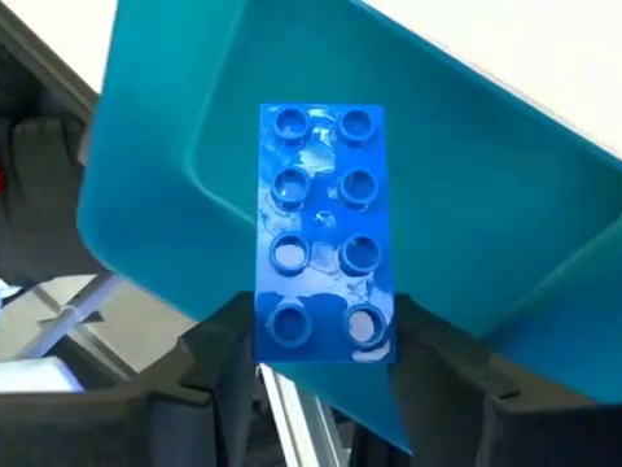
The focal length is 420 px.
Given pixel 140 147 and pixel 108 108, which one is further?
pixel 140 147

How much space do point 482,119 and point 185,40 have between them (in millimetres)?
115

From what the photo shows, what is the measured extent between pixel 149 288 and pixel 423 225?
122 mm

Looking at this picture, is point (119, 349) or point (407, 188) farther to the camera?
point (119, 349)

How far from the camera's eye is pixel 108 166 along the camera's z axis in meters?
0.150

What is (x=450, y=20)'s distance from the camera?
0.150 meters

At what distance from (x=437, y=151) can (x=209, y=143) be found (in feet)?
0.342

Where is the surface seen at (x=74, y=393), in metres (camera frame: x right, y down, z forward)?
(-0.020, 0.013, 0.034)

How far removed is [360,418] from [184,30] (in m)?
0.163

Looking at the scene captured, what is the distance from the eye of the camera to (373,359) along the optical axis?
0.301 ft

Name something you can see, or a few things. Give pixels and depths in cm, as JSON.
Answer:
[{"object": "blue tray", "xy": [544, 247], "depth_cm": 18.5}, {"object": "blue brick", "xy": [323, 226], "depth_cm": 10.0}]

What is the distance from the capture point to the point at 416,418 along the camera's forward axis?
84mm

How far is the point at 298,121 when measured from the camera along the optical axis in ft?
0.352

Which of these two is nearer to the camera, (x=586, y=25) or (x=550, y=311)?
(x=586, y=25)

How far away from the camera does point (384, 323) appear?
0.093m

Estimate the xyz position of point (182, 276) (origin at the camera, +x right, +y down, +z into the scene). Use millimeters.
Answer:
(-54, 18, 173)

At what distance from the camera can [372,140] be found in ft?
0.351

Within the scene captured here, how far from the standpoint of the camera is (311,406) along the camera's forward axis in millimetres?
193
